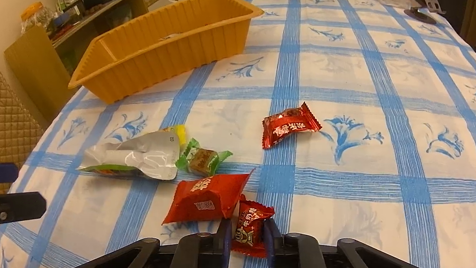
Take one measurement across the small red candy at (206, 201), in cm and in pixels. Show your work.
Physical size ≈ 3.1 cm
Opposite edges: (205, 178), (208, 220)
Apparent size = √((208 − 205)² + (220 − 178)²) = 42 px
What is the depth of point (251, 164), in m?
0.211
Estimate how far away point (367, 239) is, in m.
0.157
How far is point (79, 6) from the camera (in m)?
0.703
